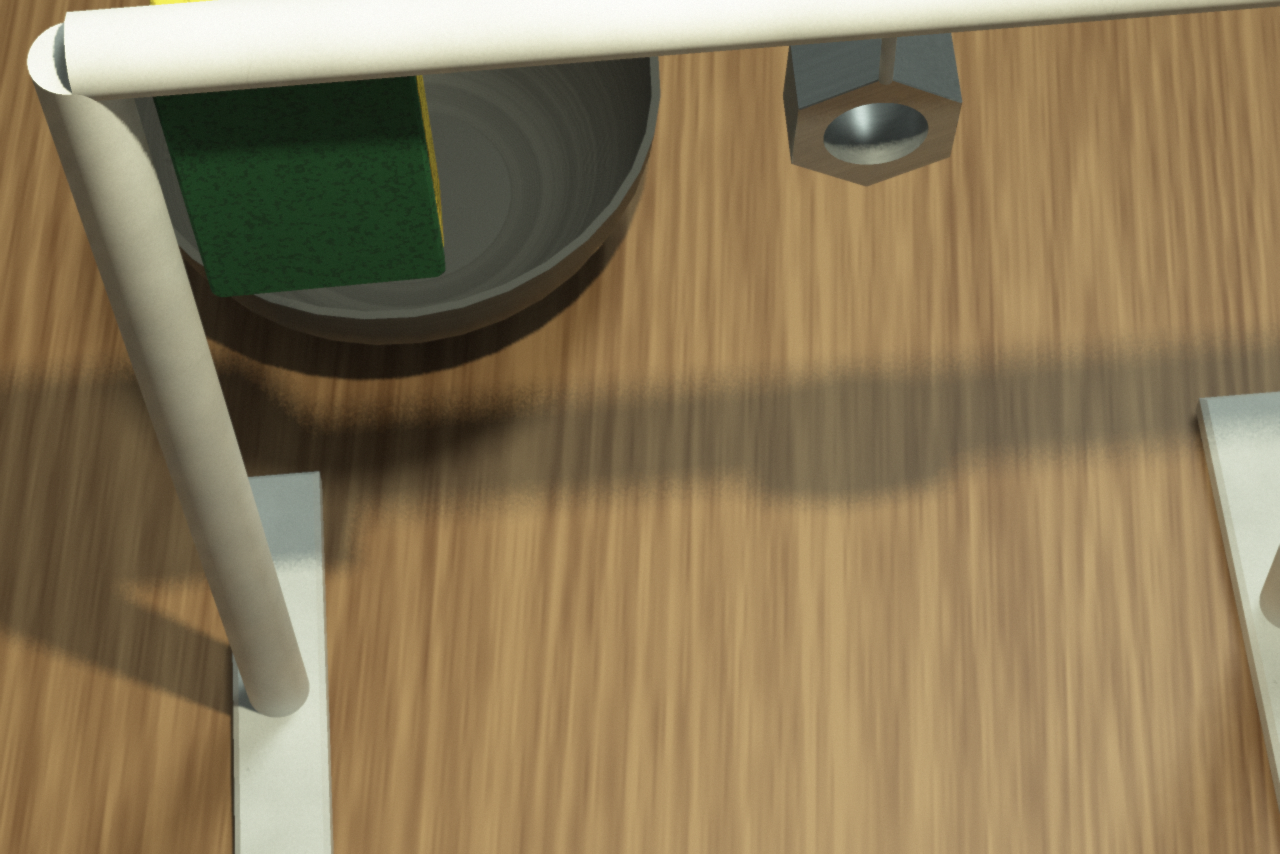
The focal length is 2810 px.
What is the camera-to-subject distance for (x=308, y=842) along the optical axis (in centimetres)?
88.0

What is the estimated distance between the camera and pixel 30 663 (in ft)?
3.035

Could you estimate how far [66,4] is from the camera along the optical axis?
1059mm

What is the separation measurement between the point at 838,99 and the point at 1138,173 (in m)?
0.387

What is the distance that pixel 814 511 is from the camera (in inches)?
37.27

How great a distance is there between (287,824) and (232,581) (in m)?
0.105

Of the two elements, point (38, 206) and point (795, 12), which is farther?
point (38, 206)

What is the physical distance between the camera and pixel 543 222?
997mm

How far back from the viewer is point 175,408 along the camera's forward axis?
72.7 cm

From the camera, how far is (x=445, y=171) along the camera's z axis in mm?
1013

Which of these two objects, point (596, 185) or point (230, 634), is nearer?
point (230, 634)

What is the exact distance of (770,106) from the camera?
3.377 feet

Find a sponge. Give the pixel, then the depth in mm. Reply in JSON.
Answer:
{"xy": [308, 183], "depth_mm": 659}

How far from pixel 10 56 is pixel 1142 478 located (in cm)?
44.5

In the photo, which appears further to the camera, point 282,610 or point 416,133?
point 282,610

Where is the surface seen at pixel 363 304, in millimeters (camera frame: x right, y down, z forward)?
(-97, -43, 983)

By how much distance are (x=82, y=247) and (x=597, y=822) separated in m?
0.289

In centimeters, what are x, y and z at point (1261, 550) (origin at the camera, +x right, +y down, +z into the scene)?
(20.4, 4.1, 92.3)
